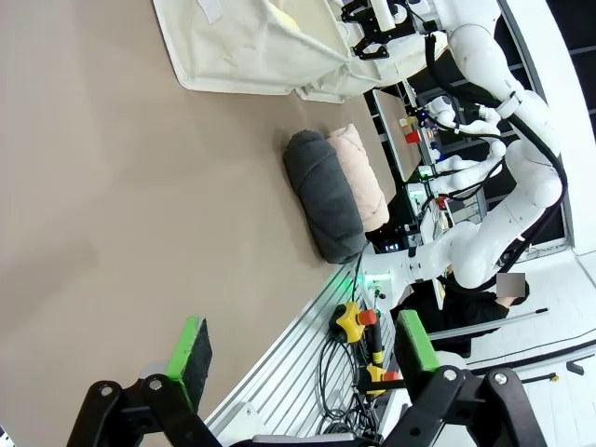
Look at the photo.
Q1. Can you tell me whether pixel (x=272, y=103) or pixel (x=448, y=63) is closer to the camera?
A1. pixel (x=272, y=103)

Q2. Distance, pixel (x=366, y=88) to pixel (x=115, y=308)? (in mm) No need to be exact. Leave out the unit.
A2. 750

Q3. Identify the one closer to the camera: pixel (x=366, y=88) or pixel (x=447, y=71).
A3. pixel (x=366, y=88)

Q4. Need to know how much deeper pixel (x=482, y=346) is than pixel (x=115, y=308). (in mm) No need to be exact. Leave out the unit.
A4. 2777

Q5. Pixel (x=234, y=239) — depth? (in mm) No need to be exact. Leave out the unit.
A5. 371

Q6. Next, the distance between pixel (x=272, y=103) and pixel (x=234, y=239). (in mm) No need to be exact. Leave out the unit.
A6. 264

